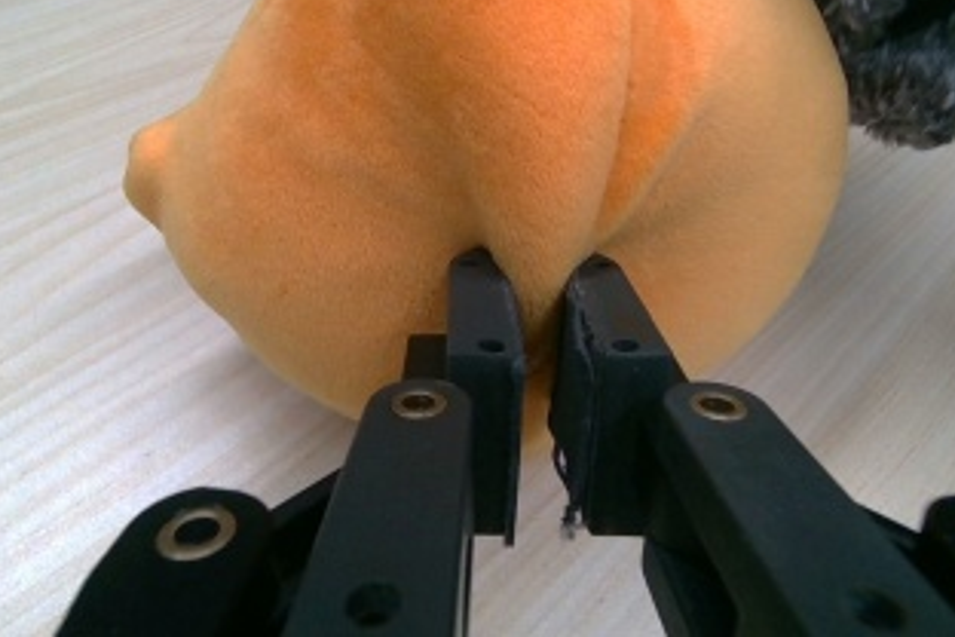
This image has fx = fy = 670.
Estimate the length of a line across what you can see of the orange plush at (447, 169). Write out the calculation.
True size ~ 14.0 cm
Edge pixels: (130, 169), (840, 169)
Size in pixels = 840 - 130 = 710 px
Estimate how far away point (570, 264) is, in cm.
9.6
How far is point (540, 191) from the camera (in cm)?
9.0
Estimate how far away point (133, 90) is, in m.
0.230
